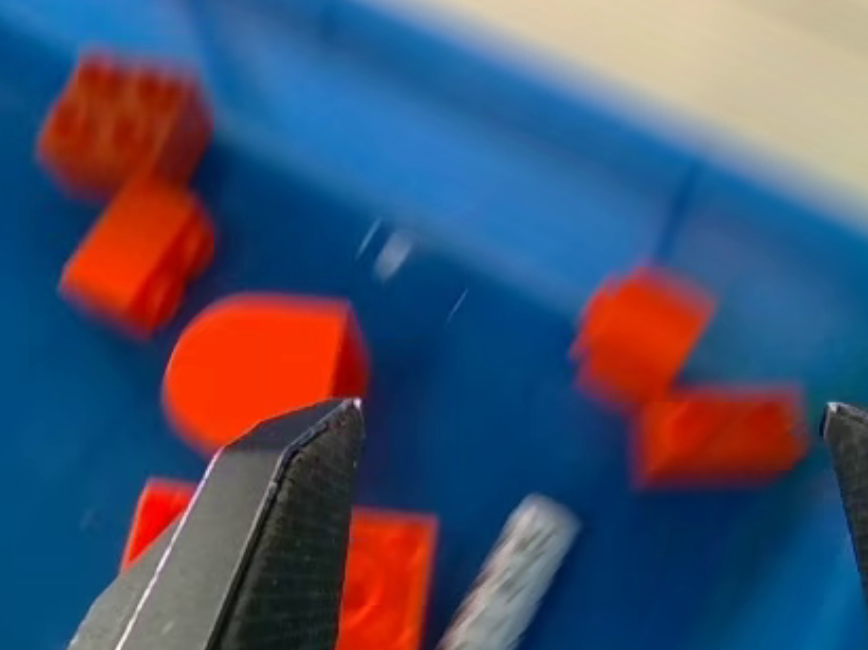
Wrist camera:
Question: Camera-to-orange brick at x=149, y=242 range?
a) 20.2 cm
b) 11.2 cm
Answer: a) 20.2 cm

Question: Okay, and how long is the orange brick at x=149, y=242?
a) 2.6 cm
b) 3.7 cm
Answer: b) 3.7 cm

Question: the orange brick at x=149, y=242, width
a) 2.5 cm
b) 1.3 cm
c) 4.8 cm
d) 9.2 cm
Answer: a) 2.5 cm

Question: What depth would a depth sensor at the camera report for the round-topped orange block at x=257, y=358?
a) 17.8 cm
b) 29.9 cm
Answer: a) 17.8 cm

